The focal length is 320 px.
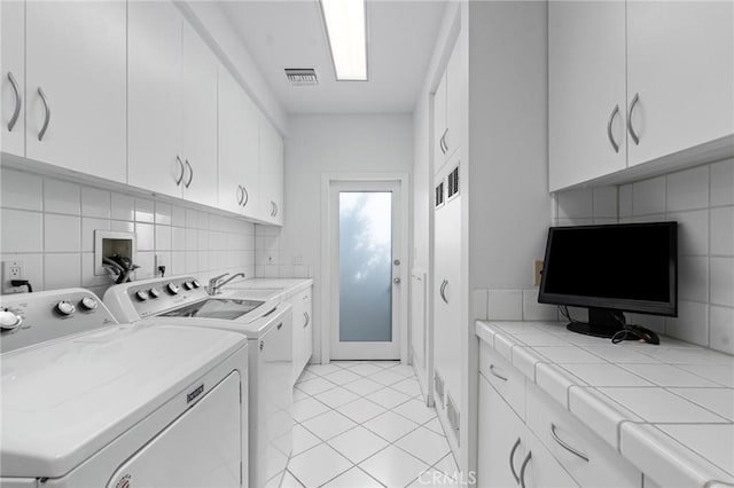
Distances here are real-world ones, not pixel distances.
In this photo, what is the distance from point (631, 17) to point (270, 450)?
202 cm

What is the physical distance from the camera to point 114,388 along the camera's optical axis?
647 millimetres

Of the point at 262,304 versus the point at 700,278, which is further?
the point at 262,304

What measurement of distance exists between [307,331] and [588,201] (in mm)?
2555

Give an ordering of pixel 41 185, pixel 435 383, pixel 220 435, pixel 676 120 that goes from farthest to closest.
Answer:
pixel 435 383, pixel 41 185, pixel 220 435, pixel 676 120

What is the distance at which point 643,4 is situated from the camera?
0.91 meters

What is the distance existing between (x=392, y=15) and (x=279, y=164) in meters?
1.75

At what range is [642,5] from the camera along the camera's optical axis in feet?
3.00

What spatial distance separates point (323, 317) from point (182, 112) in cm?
241

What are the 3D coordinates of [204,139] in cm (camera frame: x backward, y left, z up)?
(-176, 88, 57)

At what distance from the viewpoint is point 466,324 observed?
4.72 ft

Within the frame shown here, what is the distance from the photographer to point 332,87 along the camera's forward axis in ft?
9.45

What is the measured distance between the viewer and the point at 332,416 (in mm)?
2338

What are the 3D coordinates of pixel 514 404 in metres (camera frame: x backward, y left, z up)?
(-1.06, -0.48, -0.53)

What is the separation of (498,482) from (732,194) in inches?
47.2

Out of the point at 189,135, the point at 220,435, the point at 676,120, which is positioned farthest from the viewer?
the point at 189,135

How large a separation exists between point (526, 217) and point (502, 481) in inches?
40.2

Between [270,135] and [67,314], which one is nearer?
[67,314]

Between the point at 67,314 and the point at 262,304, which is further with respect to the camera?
the point at 262,304

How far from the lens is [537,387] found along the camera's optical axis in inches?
36.3

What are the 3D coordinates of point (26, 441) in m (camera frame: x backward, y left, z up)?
(-0.47, 0.49, -0.29)

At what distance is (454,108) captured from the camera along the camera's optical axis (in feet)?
6.08

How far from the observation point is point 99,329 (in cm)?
114
